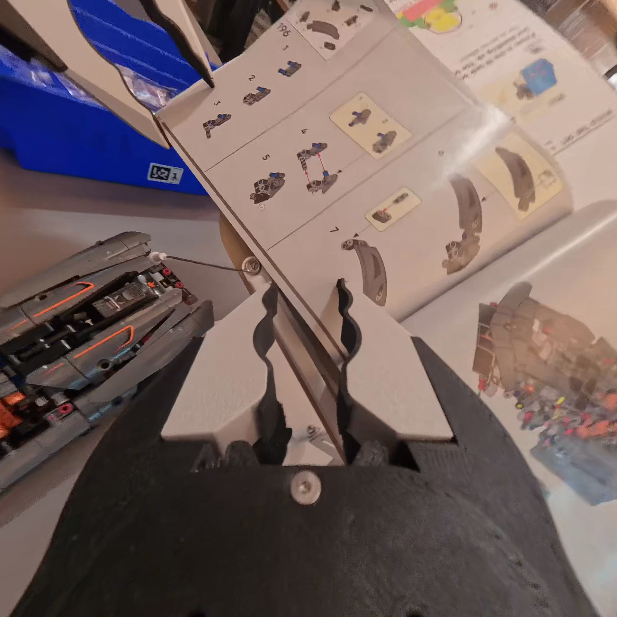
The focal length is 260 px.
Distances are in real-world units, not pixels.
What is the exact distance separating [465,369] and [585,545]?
12.5 cm

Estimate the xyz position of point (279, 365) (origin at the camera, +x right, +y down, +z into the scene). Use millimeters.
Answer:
(-39, 78, 354)

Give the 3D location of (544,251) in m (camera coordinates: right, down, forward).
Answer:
(0.143, -0.035, 0.157)

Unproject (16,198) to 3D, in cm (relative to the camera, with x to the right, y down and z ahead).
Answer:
(-29.4, -11.1, 26.1)

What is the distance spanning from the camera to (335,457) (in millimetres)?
336

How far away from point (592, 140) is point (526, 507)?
265 millimetres

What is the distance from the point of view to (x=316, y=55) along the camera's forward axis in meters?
0.199

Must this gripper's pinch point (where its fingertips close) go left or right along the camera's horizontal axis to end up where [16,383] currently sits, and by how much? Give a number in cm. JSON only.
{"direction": "left", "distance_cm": 19.2}

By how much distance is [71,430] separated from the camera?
0.586 ft

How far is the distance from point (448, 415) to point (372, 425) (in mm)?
20

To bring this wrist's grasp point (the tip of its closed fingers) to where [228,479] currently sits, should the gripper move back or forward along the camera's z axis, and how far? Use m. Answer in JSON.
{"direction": "back", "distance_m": 0.102}

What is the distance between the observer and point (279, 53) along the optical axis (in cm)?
20.3

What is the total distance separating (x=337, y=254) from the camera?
159 millimetres

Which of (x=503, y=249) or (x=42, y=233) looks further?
(x=42, y=233)

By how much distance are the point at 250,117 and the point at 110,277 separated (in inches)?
6.40

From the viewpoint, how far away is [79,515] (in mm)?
49

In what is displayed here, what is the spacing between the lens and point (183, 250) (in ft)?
1.147

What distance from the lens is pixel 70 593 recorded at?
0.038 m

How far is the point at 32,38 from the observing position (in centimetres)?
13.2

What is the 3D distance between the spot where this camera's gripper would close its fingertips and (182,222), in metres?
0.301

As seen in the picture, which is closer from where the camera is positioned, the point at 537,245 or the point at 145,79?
the point at 537,245

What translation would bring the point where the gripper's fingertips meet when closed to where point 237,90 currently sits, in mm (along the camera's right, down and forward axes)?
(-56, -156, 50)

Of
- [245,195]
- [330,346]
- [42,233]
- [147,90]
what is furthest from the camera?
[147,90]

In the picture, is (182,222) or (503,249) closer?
(503,249)

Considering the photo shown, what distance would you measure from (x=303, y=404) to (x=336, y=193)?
0.899 feet

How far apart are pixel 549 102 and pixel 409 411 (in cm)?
26.6

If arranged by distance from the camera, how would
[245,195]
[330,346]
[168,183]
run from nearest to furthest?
[330,346]
[245,195]
[168,183]
